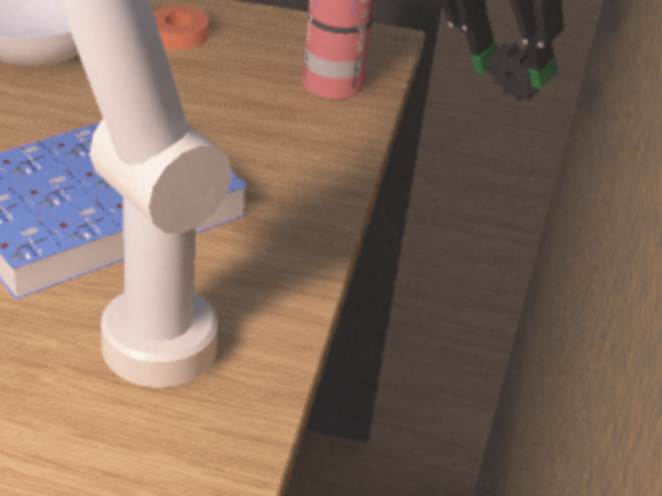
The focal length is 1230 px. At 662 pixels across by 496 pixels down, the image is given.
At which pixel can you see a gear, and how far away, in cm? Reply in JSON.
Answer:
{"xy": [512, 72], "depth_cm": 108.7}

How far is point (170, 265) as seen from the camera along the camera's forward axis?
89.1 cm

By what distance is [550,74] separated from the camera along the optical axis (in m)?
1.070

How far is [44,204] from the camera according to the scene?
1.059m

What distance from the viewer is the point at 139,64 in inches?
30.29

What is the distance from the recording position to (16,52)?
1.245 meters

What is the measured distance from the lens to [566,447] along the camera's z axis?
2.749ft

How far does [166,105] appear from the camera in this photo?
2.642 ft

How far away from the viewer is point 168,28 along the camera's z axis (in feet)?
4.443

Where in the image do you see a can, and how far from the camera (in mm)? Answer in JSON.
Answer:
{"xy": [338, 32], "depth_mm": 1248}
